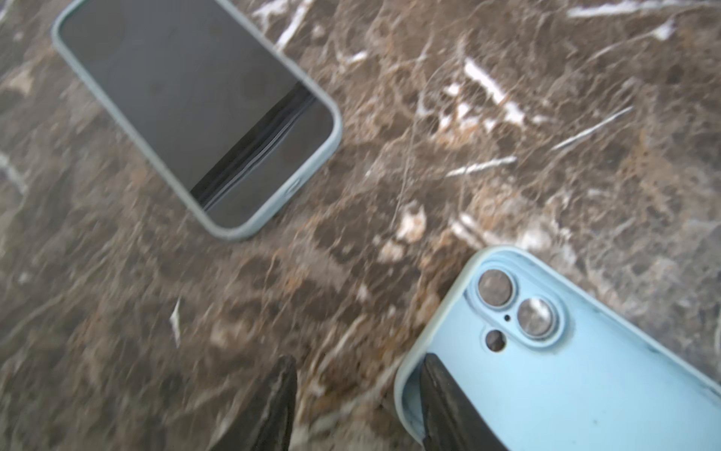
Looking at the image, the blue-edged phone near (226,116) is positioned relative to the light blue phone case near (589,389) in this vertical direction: up.
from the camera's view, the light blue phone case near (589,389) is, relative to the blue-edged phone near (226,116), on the right.
